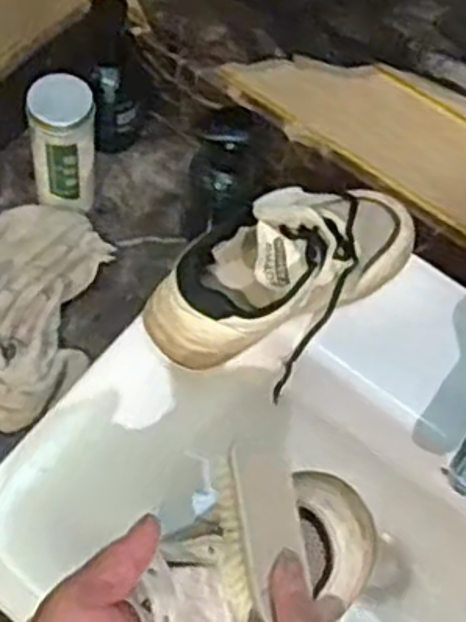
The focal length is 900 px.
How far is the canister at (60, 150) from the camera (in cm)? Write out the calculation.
Opposite edges: (59, 72), (61, 206)
True size ~ 12.8 cm
Apparent size = sqrt((61 - 59)**2 + (206 - 72)**2) = 134 px
Distance = focal length * true size / apparent size = 900 * 12.8 / 134 = 86.0 cm
